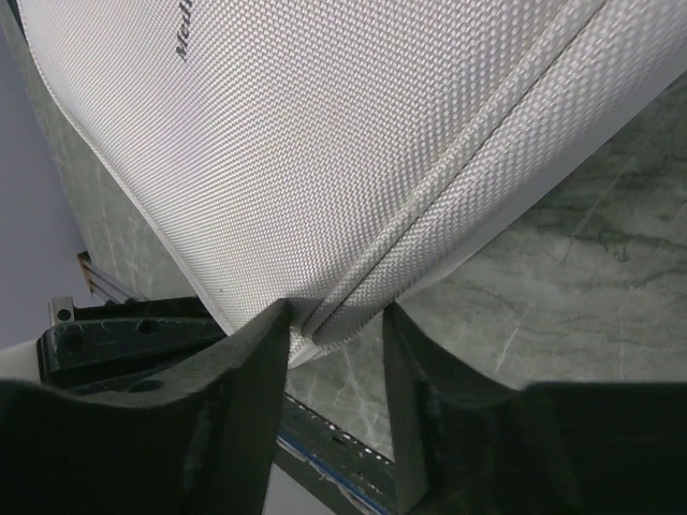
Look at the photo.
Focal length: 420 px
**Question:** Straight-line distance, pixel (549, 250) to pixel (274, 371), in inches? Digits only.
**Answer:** 4.8

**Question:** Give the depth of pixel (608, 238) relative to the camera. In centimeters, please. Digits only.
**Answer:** 15.4

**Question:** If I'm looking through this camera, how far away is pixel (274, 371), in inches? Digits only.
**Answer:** 4.4

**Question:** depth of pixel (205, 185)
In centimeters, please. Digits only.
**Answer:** 15.1

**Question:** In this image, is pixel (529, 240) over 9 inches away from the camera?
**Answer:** No

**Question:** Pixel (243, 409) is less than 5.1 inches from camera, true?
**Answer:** Yes

